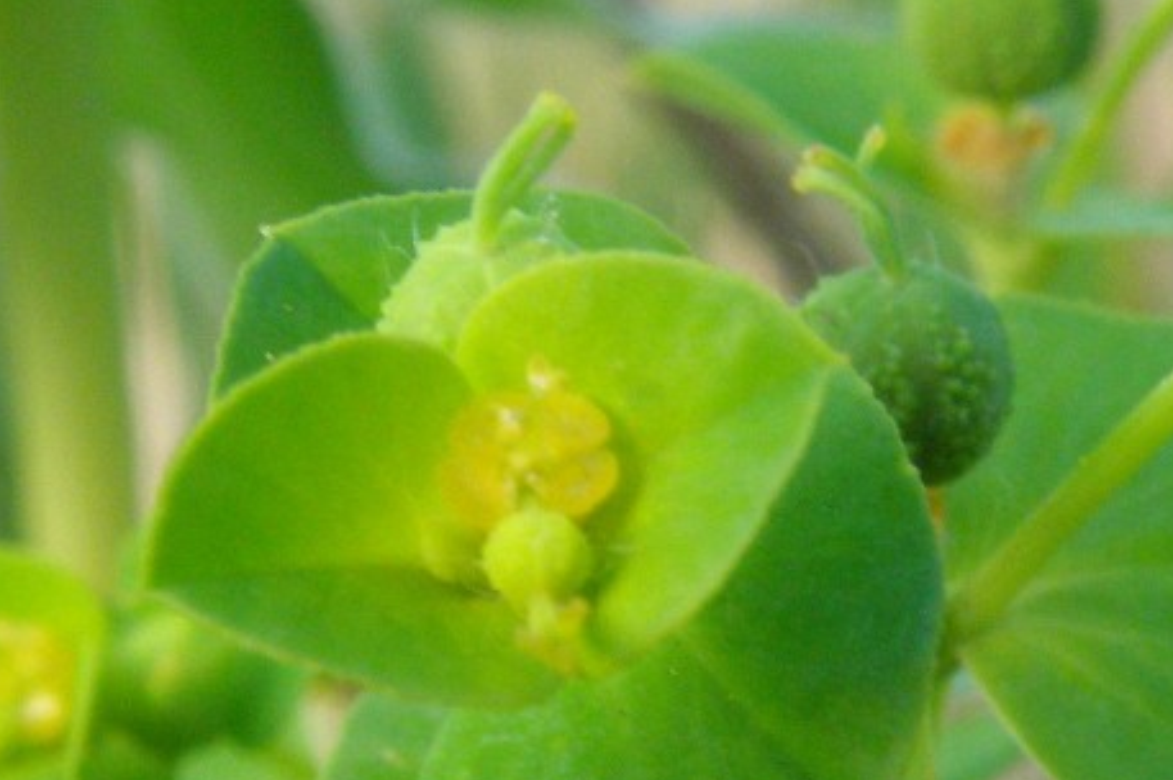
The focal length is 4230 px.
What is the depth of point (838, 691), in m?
0.061
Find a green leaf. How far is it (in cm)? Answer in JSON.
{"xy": [378, 437], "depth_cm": 6.2}
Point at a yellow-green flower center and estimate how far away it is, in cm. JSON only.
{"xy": [527, 506], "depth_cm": 6.2}
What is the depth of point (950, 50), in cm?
8.3
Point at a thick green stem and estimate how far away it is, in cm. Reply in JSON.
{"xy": [1143, 437], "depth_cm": 6.5}
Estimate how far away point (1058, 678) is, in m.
0.068
